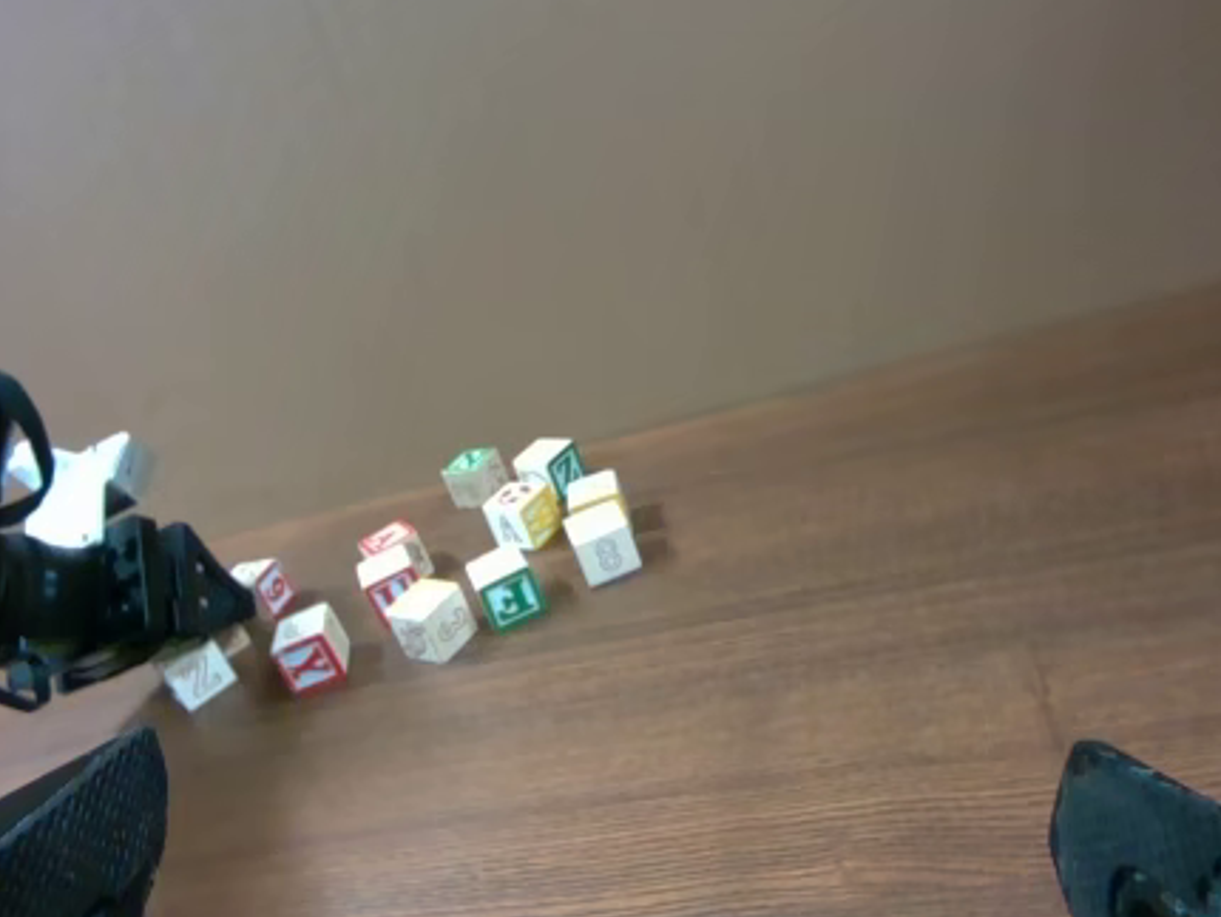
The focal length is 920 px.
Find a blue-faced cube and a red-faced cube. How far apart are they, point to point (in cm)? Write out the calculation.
Blue-faced cube: at (478, 475), depth ≈ 60.7 cm
Red-faced cube: at (313, 637), depth ≈ 47.8 cm
Offset in the image plane ≈ 10.5 cm
Depth offset = 60.7 - 47.8 = 12.9 cm
Straight-line distance = √(offset in the image plane² + depth offset²) = √(10.5² + 12.9²) = 16.6 cm
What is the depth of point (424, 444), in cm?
67.4
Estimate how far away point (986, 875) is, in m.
0.274
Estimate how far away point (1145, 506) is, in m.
0.400
